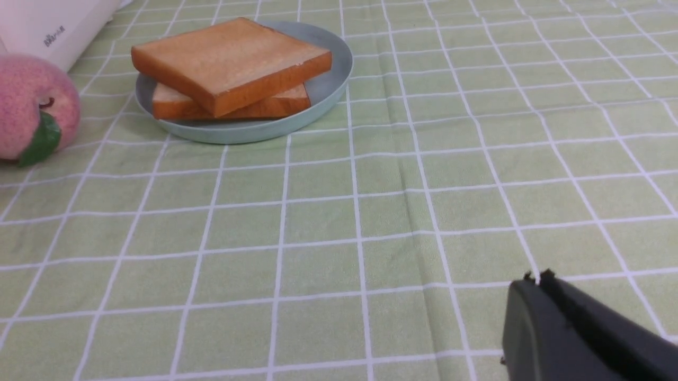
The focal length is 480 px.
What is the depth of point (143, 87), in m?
0.400
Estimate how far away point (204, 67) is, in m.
0.366
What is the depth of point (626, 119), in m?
0.356
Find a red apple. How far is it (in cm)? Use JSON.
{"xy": [38, 91], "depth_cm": 33.8}
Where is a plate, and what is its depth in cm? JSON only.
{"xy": [326, 88], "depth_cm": 41.1}
